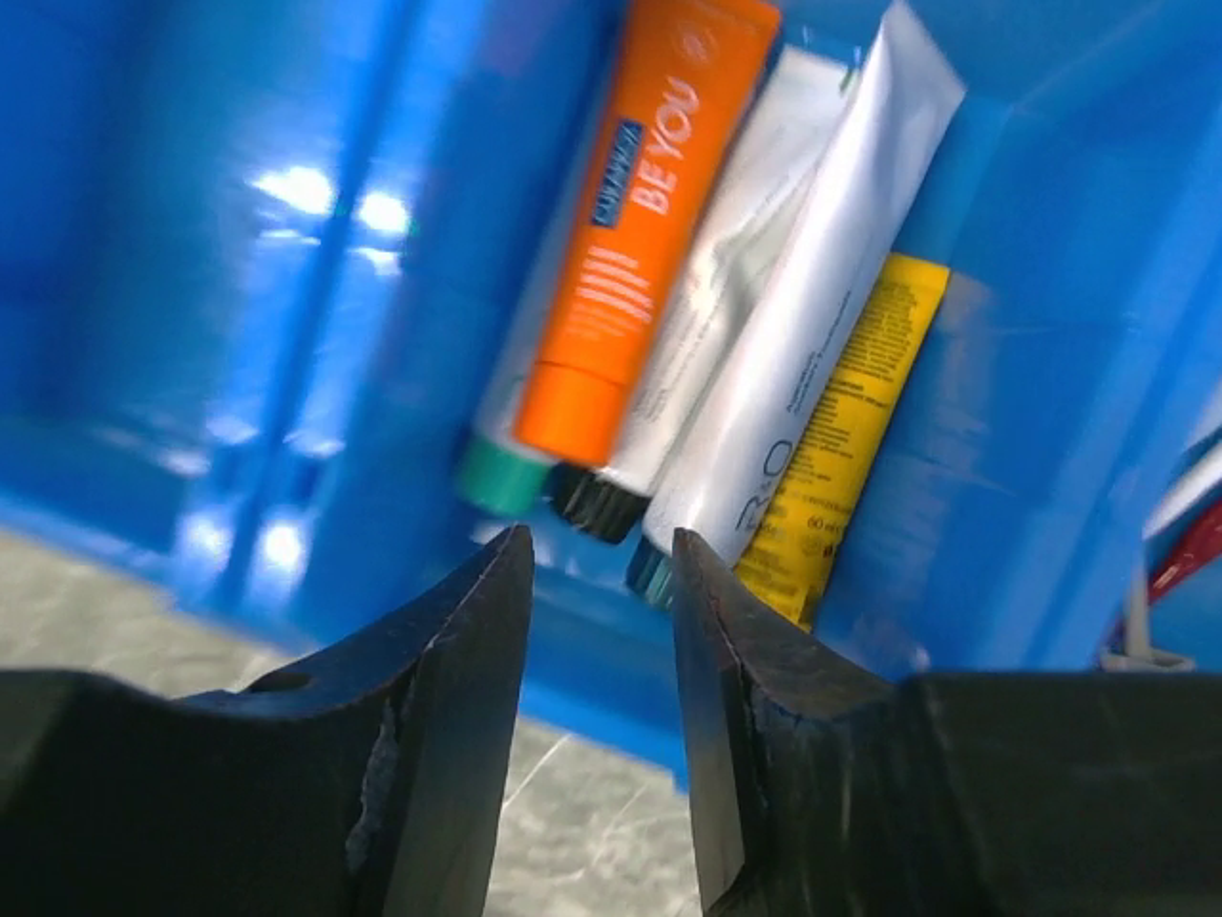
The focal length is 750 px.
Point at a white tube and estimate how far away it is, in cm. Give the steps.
Position in the image: (728, 467)
Edge pixels: (661, 603), (931, 41)
Size in the image = sqrt((931 - 661)^2 + (603 - 41)^2) = 623 px
Physical size ≈ 16.9 cm
Distance = focal length * physical size / size in the image = 750 * 16.9 / 623 = 20.3 cm
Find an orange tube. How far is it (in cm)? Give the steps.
Position in the image: (694, 56)
Edge pixels: (582, 198), (687, 239)
Size in the image = sqrt((687 - 582)^2 + (239 - 198)^2) = 113 px
Physical size ≈ 3.1 cm
Distance = focal length * physical size / size in the image = 750 * 3.1 / 113 = 20.6 cm
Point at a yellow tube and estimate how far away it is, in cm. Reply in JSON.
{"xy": [787, 562], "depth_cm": 22.8}
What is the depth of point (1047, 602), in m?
0.14
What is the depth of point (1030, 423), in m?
0.16
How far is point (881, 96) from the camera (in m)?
0.19
